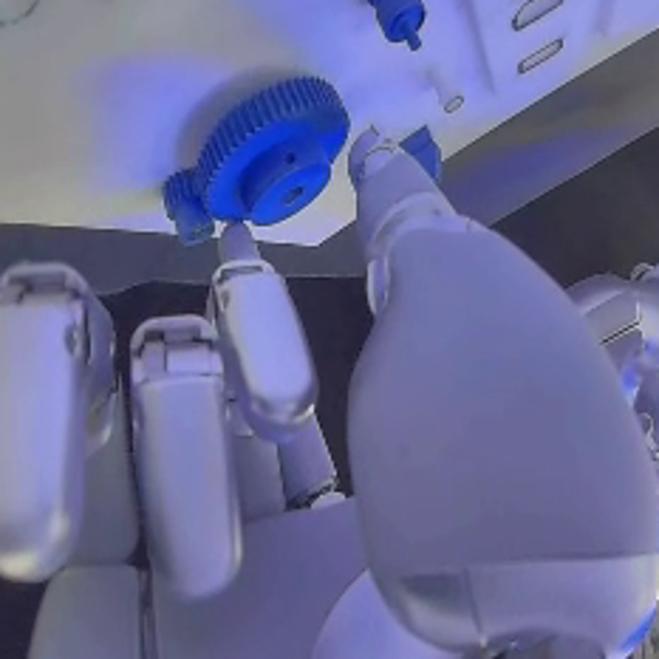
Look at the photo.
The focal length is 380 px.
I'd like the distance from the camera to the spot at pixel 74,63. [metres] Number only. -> 0.076
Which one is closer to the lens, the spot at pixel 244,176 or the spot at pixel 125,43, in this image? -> spot at pixel 125,43
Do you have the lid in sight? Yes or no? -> No.
